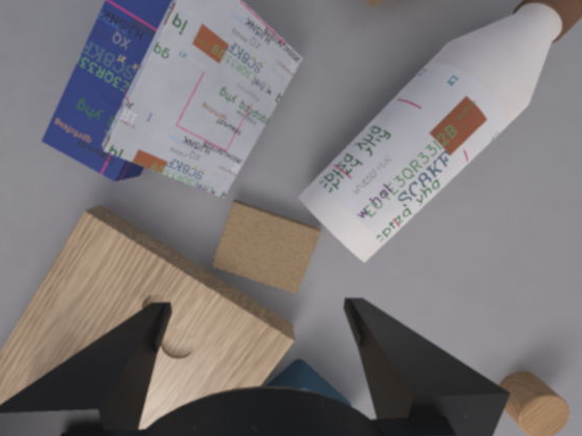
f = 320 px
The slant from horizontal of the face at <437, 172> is 23°.
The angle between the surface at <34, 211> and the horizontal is 0°.
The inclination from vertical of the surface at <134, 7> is 90°.
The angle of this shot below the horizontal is 77°.
